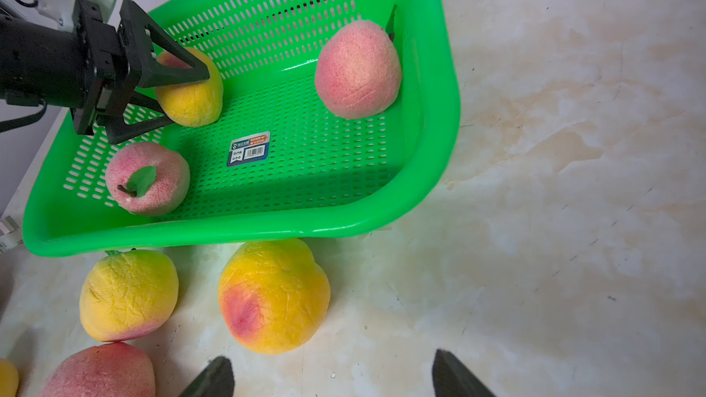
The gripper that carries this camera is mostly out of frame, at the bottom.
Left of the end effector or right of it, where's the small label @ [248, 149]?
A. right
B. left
B. left
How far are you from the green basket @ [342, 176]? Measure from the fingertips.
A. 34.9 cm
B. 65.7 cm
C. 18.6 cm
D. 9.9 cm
C. 18.6 cm
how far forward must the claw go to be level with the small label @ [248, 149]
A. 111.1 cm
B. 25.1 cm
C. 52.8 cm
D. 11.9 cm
B. 25.1 cm
